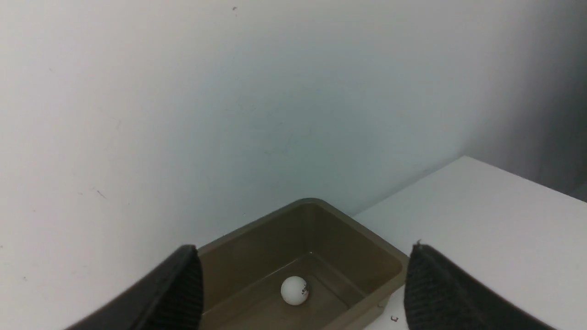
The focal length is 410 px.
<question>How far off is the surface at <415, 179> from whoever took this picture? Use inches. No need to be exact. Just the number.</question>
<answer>34</answer>
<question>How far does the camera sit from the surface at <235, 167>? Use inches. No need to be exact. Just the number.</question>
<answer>23</answer>
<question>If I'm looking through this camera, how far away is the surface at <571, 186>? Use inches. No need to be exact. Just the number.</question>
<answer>60</answer>
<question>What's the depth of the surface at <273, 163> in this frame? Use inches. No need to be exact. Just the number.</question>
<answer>24</answer>
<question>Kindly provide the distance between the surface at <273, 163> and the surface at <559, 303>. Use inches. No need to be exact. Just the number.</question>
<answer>18</answer>
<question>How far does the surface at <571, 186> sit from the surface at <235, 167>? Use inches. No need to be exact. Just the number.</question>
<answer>57</answer>
